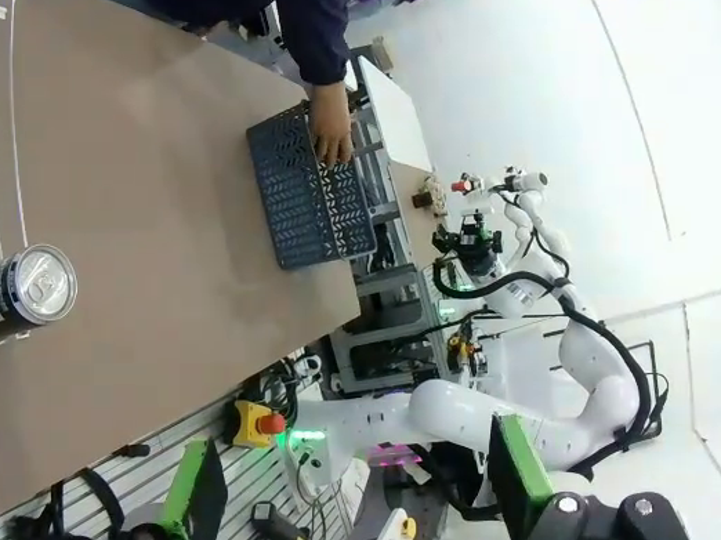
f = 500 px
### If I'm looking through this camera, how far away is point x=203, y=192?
73.9 cm

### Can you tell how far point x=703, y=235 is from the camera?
336.8 cm

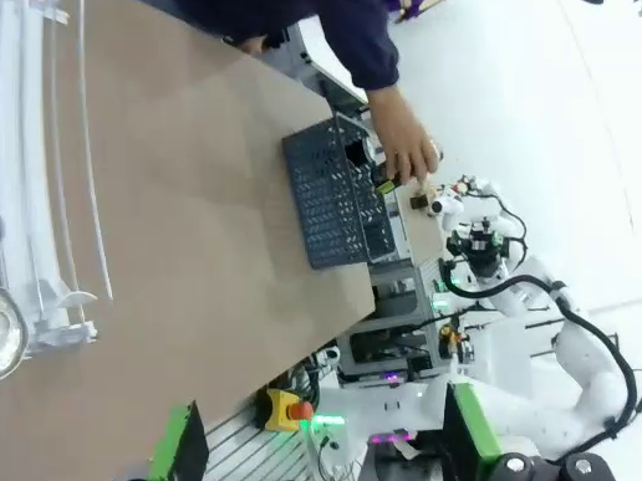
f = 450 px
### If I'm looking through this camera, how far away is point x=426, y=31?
397.1 cm

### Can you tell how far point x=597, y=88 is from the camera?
339.3 cm

